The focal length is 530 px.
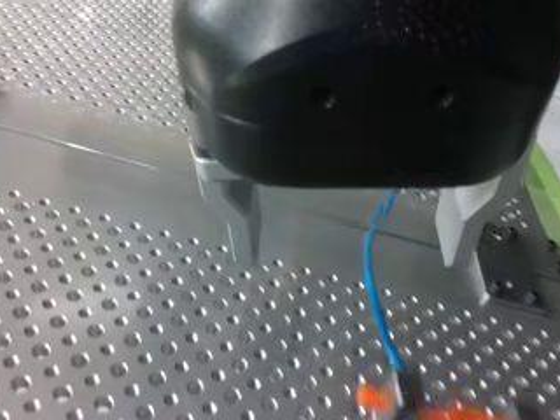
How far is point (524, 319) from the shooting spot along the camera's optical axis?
15.13 inches

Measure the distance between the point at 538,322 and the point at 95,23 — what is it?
538 mm

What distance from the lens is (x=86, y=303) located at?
0.308m

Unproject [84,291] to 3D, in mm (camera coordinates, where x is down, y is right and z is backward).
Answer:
(47, -112, -315)

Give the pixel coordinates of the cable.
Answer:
(373, 289)

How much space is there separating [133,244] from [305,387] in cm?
14.6

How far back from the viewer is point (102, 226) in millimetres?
359

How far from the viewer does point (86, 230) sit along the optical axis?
35.4 cm

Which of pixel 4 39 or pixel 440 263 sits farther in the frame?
pixel 4 39

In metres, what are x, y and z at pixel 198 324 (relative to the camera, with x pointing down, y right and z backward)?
(0.067, -0.048, -0.313)

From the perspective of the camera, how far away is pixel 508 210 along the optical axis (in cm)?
50.4

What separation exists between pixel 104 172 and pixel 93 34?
0.815 feet

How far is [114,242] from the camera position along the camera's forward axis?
351mm

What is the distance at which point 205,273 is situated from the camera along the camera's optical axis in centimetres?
34.7

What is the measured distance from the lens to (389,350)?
12.58 inches

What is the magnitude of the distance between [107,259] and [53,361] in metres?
0.078

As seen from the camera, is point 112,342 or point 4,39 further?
point 4,39

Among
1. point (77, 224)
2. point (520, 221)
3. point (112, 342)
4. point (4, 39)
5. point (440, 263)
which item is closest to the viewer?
point (112, 342)
